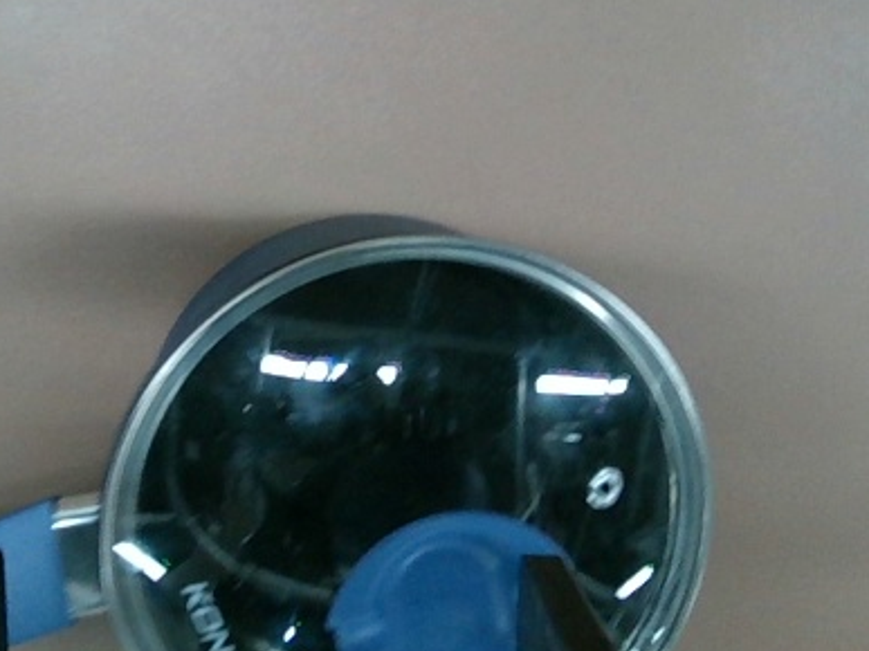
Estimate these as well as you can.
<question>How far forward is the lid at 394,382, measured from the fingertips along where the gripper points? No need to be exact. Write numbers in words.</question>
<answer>seven centimetres</answer>
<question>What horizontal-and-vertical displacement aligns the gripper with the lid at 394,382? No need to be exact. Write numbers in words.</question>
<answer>three centimetres right and two centimetres up</answer>
